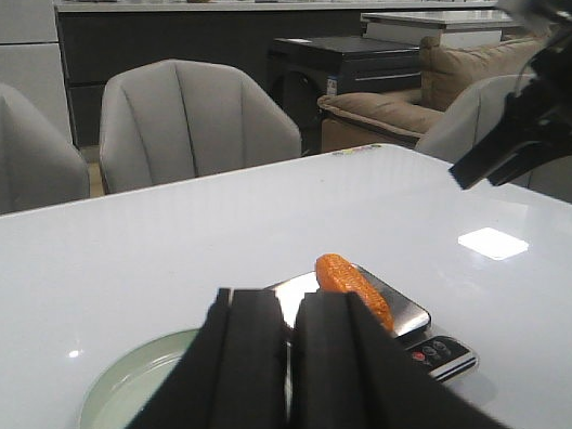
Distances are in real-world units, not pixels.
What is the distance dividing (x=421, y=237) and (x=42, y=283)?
0.515 meters

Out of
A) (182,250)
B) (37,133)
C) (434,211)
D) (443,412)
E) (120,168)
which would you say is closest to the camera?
(443,412)

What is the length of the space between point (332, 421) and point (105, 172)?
1.097 metres

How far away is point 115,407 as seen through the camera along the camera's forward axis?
17.74 inches

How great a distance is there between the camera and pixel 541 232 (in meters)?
0.803

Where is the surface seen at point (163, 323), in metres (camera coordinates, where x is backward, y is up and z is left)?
(-0.582, -0.118, 0.133)

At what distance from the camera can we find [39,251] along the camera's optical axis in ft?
2.388

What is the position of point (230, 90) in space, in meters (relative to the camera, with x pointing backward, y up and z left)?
(-1.311, 0.307, 0.138)

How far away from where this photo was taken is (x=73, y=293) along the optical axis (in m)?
0.637

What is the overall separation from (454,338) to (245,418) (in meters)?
0.489

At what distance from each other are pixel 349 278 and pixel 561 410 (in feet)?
0.709

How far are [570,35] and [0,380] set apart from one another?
21.79 inches

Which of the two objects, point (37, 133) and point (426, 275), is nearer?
point (426, 275)

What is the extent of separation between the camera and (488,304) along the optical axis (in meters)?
0.621

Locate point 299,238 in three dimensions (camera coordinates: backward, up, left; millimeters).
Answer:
(-775, -36, -20)

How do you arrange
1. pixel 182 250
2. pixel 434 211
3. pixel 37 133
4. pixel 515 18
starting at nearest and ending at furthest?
pixel 515 18, pixel 182 250, pixel 434 211, pixel 37 133

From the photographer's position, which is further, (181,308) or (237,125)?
(237,125)

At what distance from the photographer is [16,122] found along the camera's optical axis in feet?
3.450

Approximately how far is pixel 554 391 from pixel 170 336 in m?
0.361

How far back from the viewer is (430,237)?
0.783 metres

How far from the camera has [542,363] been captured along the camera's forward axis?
1.732 ft

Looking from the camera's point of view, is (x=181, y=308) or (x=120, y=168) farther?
(x=120, y=168)

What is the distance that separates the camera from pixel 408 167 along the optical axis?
1075mm
